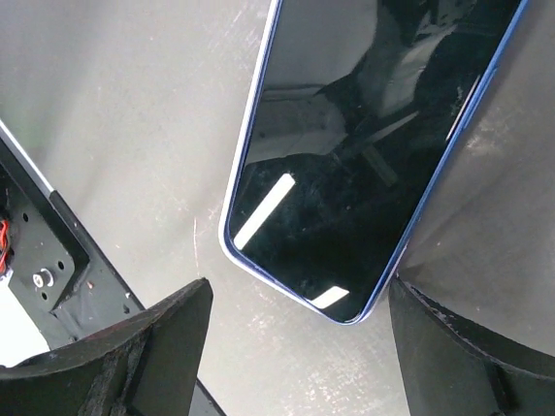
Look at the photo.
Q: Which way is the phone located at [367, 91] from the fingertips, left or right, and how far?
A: About 0.023 meters right, I think.
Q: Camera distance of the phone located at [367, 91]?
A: 0.126 meters.
